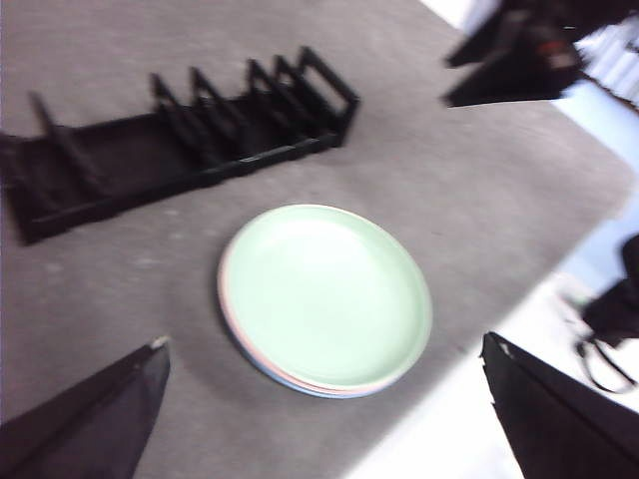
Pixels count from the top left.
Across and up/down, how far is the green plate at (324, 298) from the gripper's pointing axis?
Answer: Left by 0.3 centimeters / down by 15.1 centimeters.
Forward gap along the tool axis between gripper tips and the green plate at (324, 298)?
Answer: Approximately 31.4 centimeters.
